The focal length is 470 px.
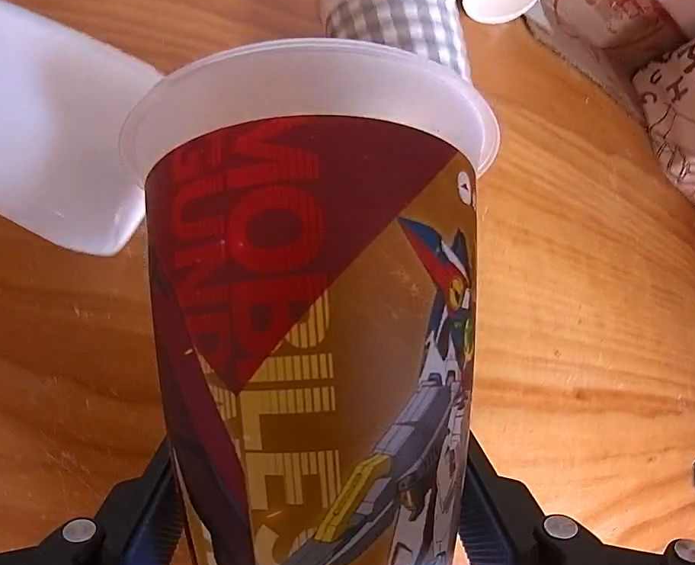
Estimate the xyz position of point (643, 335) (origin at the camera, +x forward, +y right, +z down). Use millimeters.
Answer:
(294, 219, 35)

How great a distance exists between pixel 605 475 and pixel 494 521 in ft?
0.715

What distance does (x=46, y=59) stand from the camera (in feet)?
0.351

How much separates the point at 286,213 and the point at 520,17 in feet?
1.322

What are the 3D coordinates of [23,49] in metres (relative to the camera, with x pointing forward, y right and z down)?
(0.103, -0.095, -0.073)

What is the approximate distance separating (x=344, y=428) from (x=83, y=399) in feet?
0.360

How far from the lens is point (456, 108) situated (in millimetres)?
84

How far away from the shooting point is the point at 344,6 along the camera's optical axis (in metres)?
0.185

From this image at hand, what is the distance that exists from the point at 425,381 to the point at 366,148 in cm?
3.8

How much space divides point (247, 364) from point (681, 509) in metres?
0.396

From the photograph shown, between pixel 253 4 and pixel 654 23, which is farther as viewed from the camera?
pixel 654 23

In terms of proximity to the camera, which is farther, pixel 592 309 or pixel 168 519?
pixel 592 309

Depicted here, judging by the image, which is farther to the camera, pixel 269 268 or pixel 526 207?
pixel 526 207

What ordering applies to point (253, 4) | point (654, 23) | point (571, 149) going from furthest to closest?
point (654, 23) → point (571, 149) → point (253, 4)

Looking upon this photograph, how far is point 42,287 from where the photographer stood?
138mm

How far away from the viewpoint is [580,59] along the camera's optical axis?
37.9 cm

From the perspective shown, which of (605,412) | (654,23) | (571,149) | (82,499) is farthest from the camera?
(654,23)

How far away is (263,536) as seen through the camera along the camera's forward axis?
0.068m

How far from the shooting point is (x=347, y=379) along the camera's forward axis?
7.0 centimetres

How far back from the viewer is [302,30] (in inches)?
8.93

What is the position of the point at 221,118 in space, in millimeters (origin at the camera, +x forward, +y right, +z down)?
(74, -21, -28)

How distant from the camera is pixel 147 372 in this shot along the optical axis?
0.147 metres

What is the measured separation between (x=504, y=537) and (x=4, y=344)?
6.15 inches
